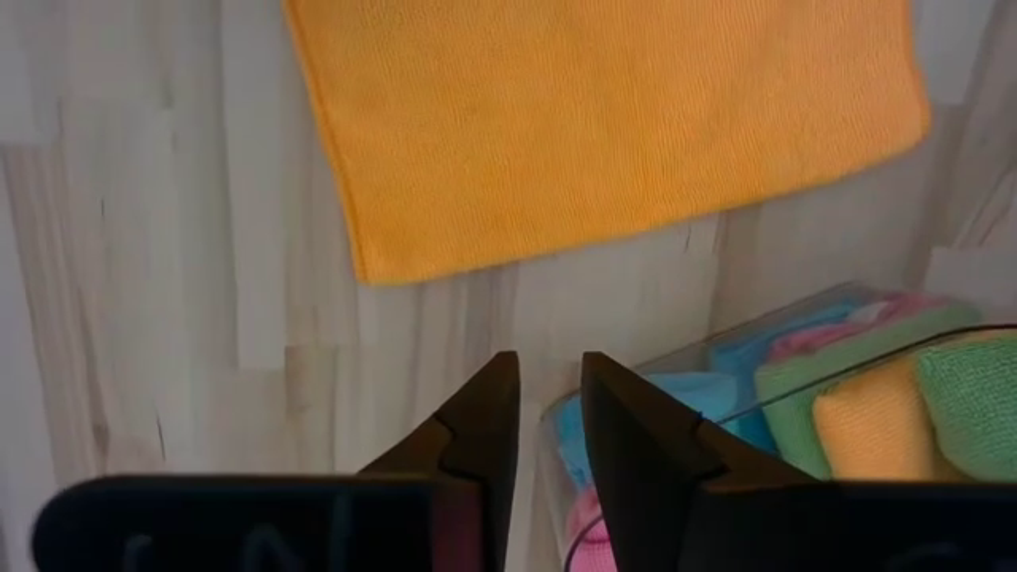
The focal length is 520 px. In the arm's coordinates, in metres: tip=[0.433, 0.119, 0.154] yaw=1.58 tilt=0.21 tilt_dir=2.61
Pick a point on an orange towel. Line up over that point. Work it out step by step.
Orange towel: at (545, 126)
Spot straight below the gripper: (498, 275)
Error right in the picture ≈ 0.023 m
Error up in the picture ≈ 0.074 m
Picture right, in the arm's axes = (cos(yaw), sin(yaw)) = (cos(1.58), sin(1.58)) = (-0.009, 1.000)
Picture up, in the arm's axes = (-sin(yaw), cos(yaw)) = (-1.000, -0.009)
Move = error right * picture right + error up * picture up = 0.023 * (-0.009, 1.000) + 0.074 * (-1.000, -0.009) = (-0.074, 0.022) m
New position = tip + move = (0.433, 0.119) + (-0.074, 0.022) = (0.359, 0.141) m
Length of the move = sqrt((-0.074)^2 + 0.022^2) = 0.077 m
Lined up already (within 0.02 m)? 0.077 >= 0.02, so no
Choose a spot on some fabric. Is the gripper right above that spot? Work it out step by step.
Fabric: at (736, 358)
Spot straight below the gripper: (498, 275)
Error right in the picture ≈ 0.127 m
Error up in the picture ≈ -0.045 m
Picture right, in the arm's axes = (cos(yaw), sin(yaw)) = (cos(1.58), sin(1.58)) = (-0.009, 1.000)
Picture up, in the arm's axes = (-sin(yaw), cos(yaw)) = (-1.000, -0.009)
Move = error right * picture right + error up * picture up = 0.127 * (-0.009, 1.000) + (-0.045) * (-1.000, -0.009) = (0.044, 0.127) m
New position = tip + move = (0.433, 0.119) + (0.044, 0.127) = (0.477, 0.246) m
Length of the move = sqrt(0.044^2 + 0.127^2) = 0.134 m
Lined up (within 0.02 m)? 0.134 >= 0.02, so no
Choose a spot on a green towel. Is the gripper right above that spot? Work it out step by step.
Green towel: at (970, 367)
Spot straight below the gripper: (498, 275)
Error right in the picture ≈ 0.175 m
Error up in the picture ≈ -0.026 m
Picture right, in the arm's axes = (cos(yaw), sin(yaw)) = (cos(1.58), sin(1.58)) = (-0.009, 1.000)
Picture up, in the arm's axes = (-sin(yaw), cos(yaw)) = (-1.000, -0.009)
Move = error right * picture right + error up * picture up = 0.175 * (-0.009, 1.000) + (-0.026) * (-1.000, -0.009) = (0.024, 0.175) m
New position = tip + move = (0.433, 0.119) + (0.024, 0.175) = (0.457, 0.294) m
Length of the move = sqrt(0.024^2 + 0.175^2) = 0.177 m
Lined up (within 0.02 m)? 0.177 >= 0.02, so no
